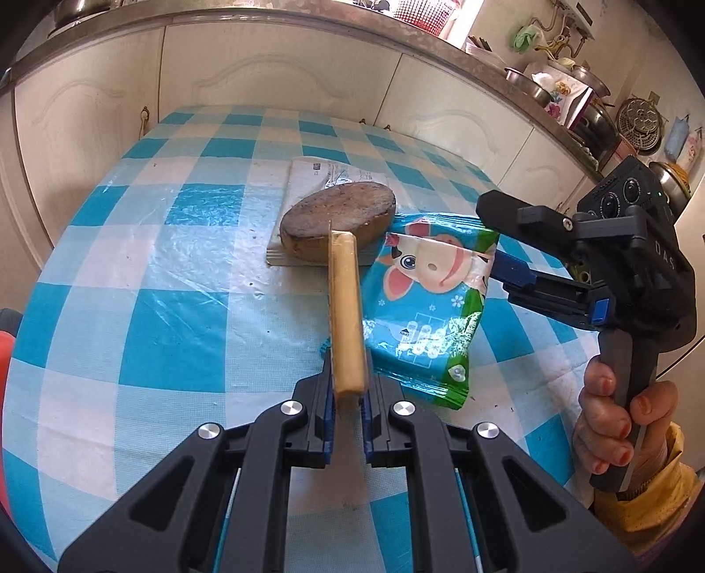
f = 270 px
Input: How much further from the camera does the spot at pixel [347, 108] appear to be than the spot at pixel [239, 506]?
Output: 36.6 cm
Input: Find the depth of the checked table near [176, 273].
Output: 13.3 cm
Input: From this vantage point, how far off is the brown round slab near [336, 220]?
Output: 15.0 cm
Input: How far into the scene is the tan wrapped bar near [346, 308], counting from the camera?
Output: 7.7 cm
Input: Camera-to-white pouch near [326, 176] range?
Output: 22.2 cm
